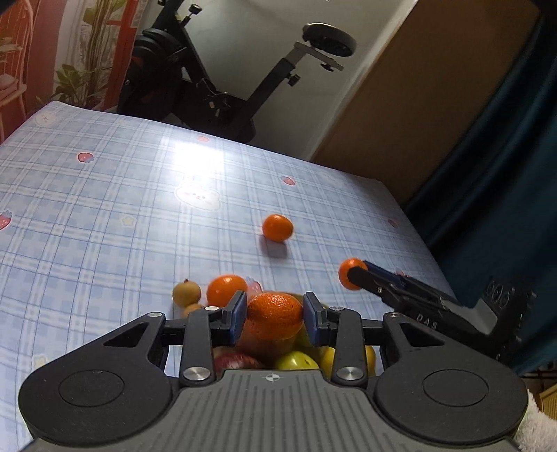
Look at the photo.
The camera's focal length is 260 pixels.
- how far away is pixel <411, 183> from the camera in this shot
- 670 mm.
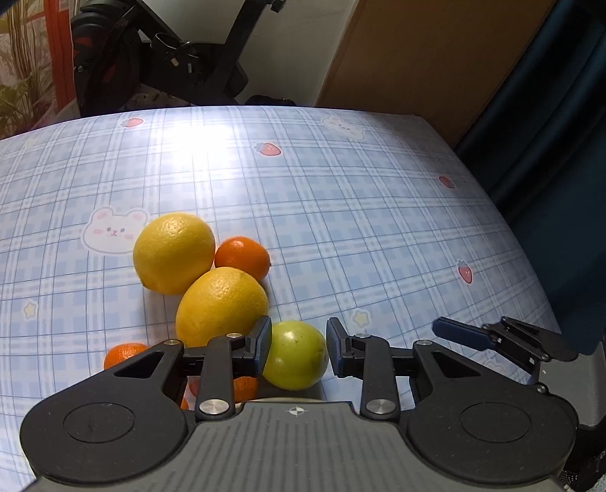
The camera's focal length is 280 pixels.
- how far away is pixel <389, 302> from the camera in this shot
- 236 mm.
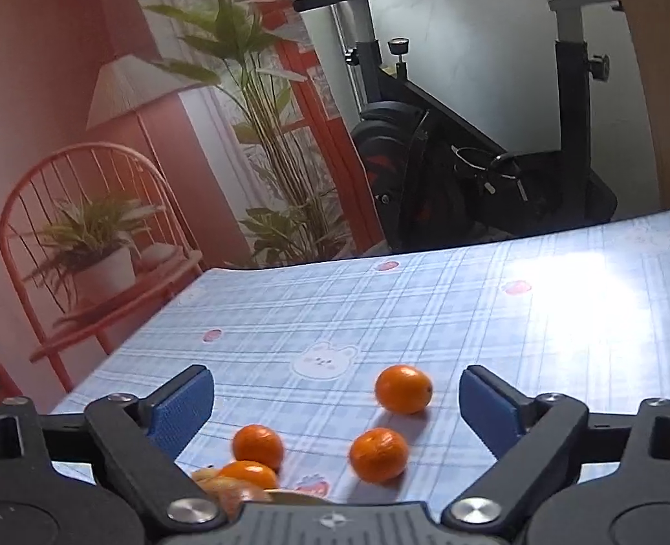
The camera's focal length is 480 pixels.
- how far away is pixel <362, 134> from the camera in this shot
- 1300 mm.
